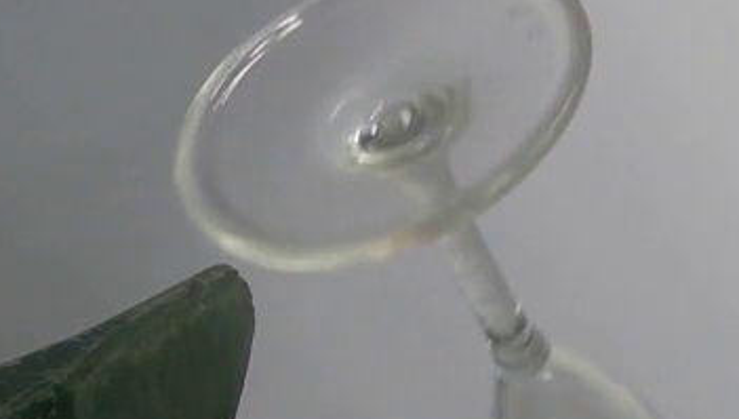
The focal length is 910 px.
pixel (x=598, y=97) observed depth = 62.8 cm
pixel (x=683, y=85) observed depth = 61.6 cm
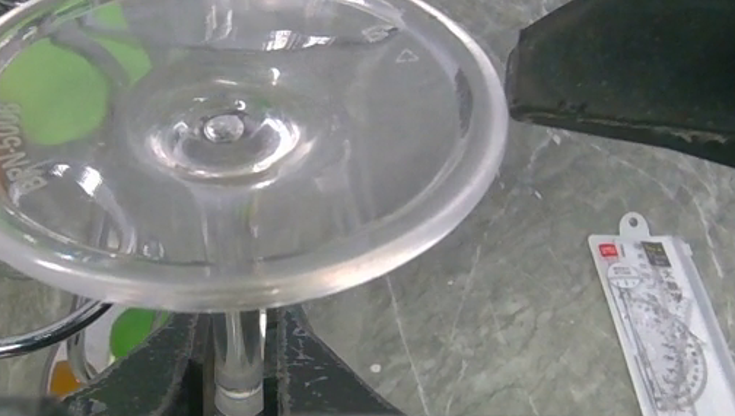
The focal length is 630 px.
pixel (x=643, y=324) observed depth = 51.0 cm
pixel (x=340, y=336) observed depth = 47.2 cm
